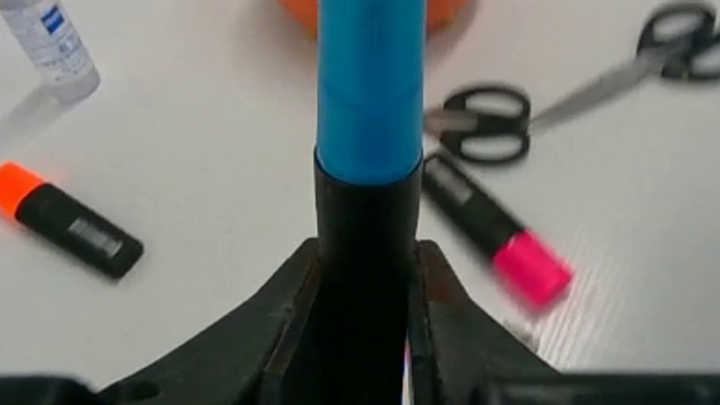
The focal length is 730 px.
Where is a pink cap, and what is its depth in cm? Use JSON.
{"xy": [526, 264], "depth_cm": 35.5}
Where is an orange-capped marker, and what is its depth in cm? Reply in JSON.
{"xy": [13, 190], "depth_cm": 39.8}
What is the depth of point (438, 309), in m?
0.103
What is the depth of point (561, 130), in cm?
42.2
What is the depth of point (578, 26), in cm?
47.3
